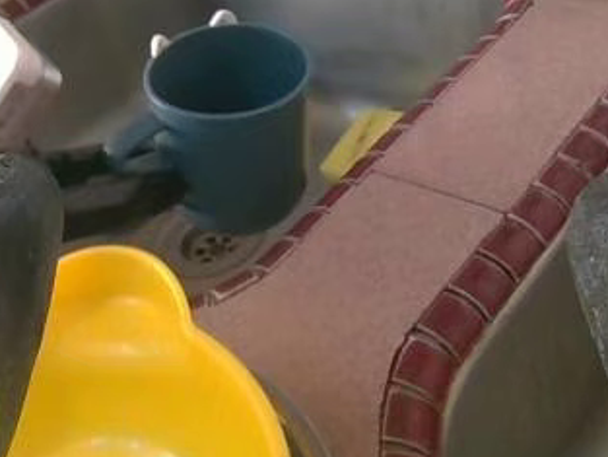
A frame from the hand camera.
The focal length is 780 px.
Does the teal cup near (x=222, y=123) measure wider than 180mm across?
No.
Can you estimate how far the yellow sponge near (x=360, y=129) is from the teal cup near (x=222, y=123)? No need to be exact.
Roughly 24cm.
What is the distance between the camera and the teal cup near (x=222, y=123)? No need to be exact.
Roughly 36cm.
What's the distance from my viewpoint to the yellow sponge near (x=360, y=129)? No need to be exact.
Roughly 58cm.
